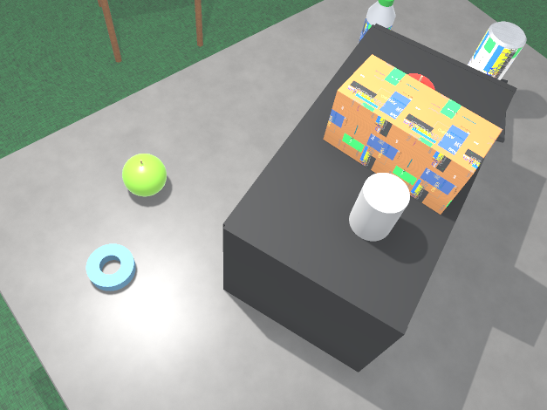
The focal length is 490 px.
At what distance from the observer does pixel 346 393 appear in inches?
27.68

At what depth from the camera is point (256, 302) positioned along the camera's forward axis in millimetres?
726

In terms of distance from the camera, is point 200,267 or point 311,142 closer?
point 311,142

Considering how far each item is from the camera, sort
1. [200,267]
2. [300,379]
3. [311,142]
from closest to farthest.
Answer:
[311,142], [300,379], [200,267]

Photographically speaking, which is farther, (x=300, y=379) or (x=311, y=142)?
(x=300, y=379)

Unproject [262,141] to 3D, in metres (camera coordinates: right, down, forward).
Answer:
(-0.021, -0.118, 0.913)

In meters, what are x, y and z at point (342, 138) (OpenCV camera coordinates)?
(0.089, -0.086, 0.633)

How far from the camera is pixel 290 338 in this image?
28.98 inches

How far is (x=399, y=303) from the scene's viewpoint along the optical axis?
0.554m

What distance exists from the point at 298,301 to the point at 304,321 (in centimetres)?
6.1

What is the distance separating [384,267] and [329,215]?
90 millimetres

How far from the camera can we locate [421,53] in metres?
0.761

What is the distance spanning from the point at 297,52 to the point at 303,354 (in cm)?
62.7

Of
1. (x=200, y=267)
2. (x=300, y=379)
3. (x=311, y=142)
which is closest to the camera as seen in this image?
(x=311, y=142)

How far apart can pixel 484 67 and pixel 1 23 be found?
221.5 cm

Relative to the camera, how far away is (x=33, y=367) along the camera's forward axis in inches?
60.46

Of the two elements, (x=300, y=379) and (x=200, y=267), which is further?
(x=200, y=267)

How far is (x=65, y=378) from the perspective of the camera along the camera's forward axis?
0.680m

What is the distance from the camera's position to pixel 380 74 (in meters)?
0.596

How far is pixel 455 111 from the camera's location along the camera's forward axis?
0.577 metres

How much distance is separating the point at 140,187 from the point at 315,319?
35.2 cm

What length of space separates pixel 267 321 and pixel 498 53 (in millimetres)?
599

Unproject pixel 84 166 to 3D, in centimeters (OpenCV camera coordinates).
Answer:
(-33.1, -6.8, 85.3)
